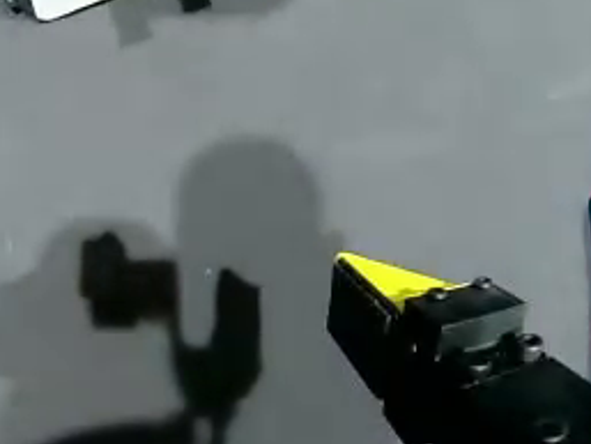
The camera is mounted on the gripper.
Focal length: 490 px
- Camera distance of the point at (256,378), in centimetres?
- Approximately 24.2cm.
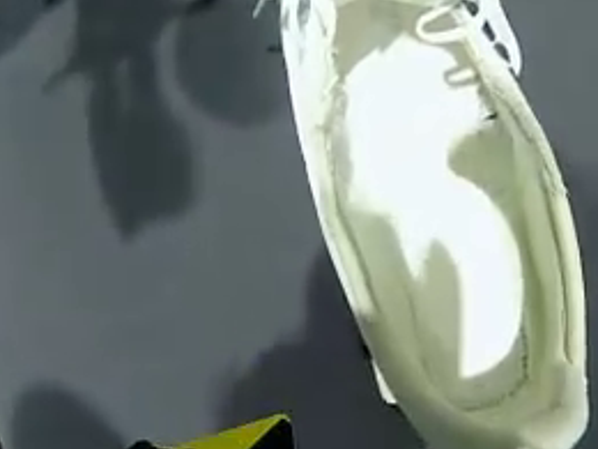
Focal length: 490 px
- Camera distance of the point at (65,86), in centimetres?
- Approximately 30.3cm.
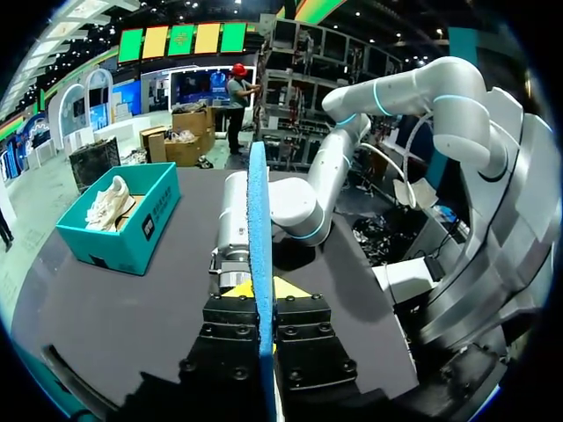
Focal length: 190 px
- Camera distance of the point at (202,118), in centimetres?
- Approximately 251.6cm.
